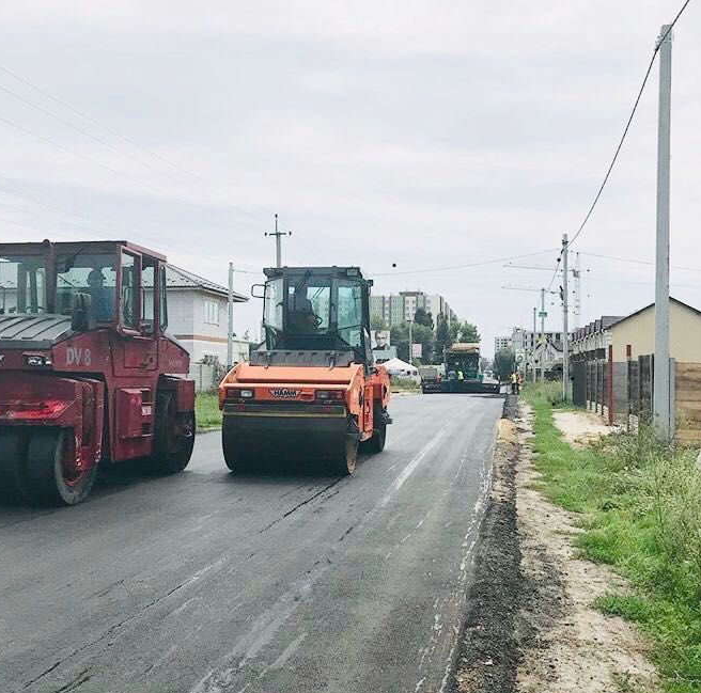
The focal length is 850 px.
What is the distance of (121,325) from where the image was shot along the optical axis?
10.4 meters

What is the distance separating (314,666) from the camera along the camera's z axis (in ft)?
15.7

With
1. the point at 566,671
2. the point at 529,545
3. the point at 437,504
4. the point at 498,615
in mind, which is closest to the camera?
the point at 566,671

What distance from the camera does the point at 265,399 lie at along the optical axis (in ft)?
38.5

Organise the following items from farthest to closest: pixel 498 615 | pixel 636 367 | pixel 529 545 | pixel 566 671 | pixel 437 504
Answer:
1. pixel 636 367
2. pixel 437 504
3. pixel 529 545
4. pixel 498 615
5. pixel 566 671

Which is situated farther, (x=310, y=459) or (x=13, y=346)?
(x=310, y=459)

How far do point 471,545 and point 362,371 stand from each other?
199 inches

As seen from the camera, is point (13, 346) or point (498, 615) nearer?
point (498, 615)

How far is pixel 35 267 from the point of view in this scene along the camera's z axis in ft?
34.4

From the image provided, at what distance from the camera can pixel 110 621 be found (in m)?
5.44

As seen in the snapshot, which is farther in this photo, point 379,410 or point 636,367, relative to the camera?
point 636,367

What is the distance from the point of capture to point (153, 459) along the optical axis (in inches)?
481

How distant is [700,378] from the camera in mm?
14011

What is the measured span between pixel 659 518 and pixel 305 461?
574 centimetres

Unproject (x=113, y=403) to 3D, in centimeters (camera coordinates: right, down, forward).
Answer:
(-290, 69, 1034)

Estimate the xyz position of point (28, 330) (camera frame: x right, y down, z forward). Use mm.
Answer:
(-3582, -177, 9396)

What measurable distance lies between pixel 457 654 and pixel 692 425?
1034 centimetres

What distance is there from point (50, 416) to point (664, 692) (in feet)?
21.4

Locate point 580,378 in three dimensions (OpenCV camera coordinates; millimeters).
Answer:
(9169, 1284, 33970)

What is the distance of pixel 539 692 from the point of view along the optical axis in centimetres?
449

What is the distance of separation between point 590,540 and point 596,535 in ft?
0.68

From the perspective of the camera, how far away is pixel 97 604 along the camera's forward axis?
5797 mm

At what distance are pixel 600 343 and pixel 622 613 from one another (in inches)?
2392
